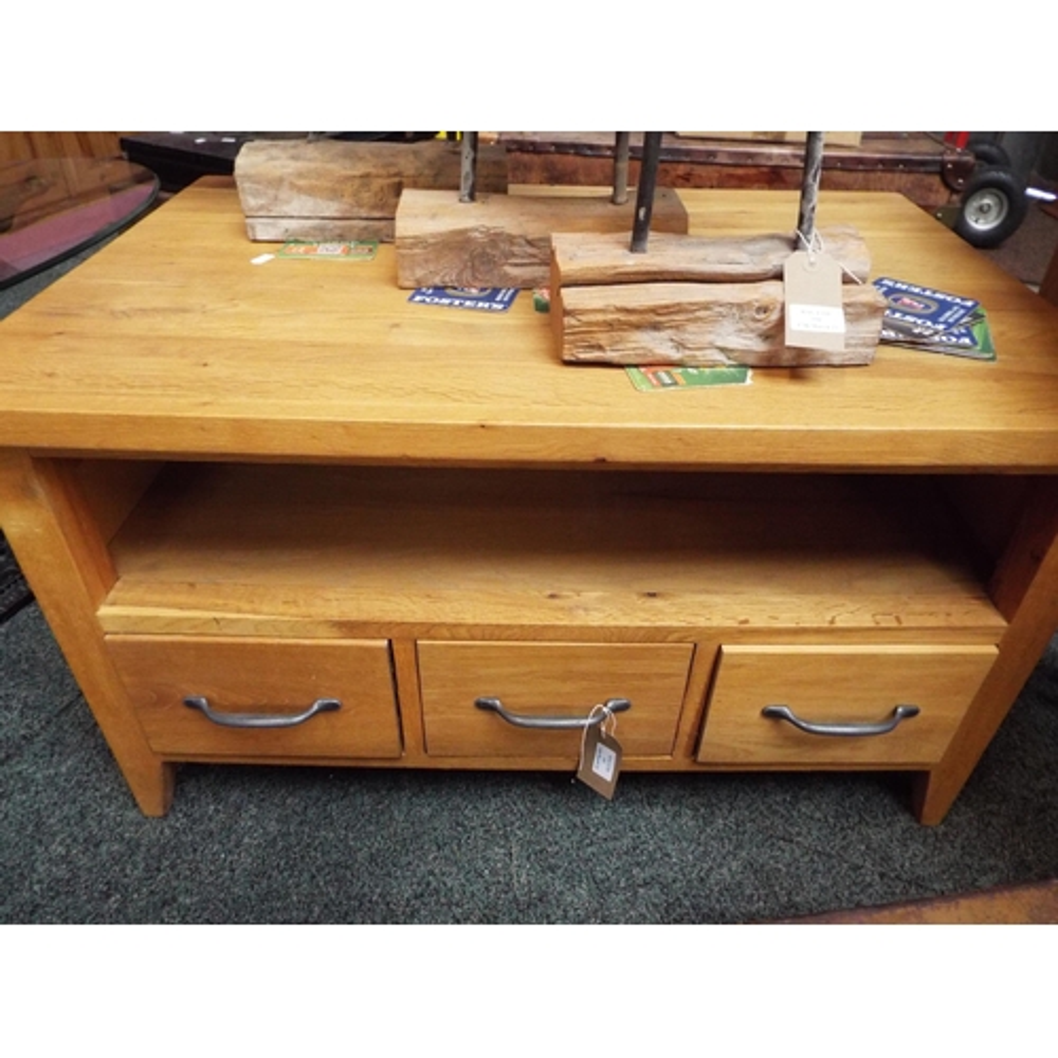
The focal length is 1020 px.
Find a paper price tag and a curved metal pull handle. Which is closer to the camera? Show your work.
Paper price tag: at (813, 301), depth ≈ 84.8 cm
Curved metal pull handle: at (261, 716), depth ≈ 97.8 cm
Compare the depths: 84.8 < 97.8
Answer: paper price tag
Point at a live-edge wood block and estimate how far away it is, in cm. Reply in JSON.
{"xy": [699, 301], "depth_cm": 84.0}
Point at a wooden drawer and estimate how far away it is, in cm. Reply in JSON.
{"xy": [838, 703], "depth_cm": 97.3}
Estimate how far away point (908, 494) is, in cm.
108.6
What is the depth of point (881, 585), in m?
0.966
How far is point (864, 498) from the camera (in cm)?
107.6
